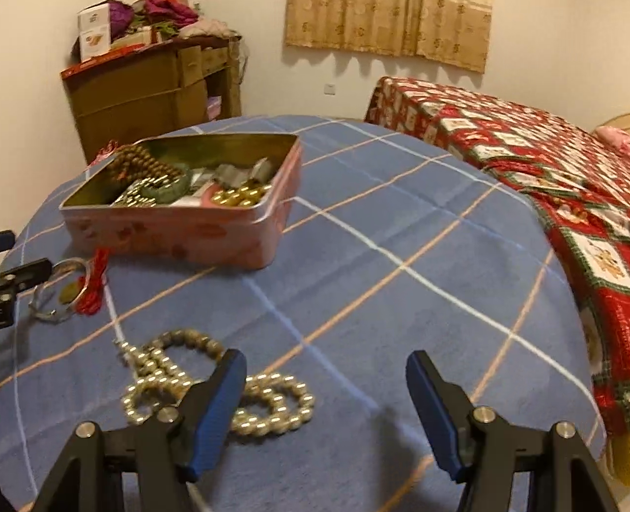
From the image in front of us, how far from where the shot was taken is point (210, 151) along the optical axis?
1.006ft

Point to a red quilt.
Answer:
[626, 248]

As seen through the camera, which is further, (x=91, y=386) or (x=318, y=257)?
(x=318, y=257)

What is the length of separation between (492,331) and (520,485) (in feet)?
0.310

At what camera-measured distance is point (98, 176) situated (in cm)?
23.8

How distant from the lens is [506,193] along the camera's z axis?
278mm

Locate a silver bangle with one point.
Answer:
(54, 292)

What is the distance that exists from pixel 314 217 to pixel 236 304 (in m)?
0.108

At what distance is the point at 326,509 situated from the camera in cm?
8.8

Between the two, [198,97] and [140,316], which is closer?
[140,316]

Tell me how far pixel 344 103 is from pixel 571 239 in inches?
86.92

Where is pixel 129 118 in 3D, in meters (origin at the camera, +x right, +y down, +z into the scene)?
(-0.793, -0.605, 1.020)

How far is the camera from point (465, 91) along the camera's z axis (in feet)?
3.769

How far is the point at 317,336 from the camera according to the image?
16.3 cm

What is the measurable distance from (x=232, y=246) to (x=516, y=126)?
870mm

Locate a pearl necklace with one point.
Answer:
(263, 410)

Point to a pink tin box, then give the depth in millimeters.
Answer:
(174, 233), 191 millimeters

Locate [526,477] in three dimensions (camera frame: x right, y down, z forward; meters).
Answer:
(0.105, 0.107, 0.090)

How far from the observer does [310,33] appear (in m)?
1.689

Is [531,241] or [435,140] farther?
[435,140]

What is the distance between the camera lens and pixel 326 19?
5.310 ft
